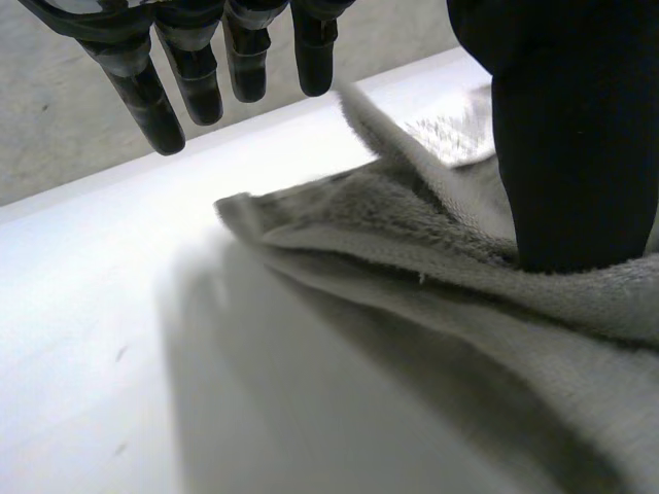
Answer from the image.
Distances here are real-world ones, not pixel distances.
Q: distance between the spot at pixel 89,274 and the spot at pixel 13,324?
4.5 cm.
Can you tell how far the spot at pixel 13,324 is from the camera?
20.6 cm.
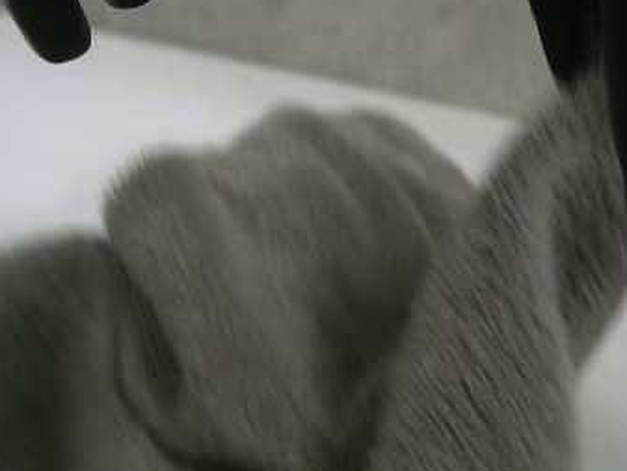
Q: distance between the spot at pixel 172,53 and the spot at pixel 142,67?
8.7 cm.
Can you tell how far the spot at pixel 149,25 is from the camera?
72.2 cm.
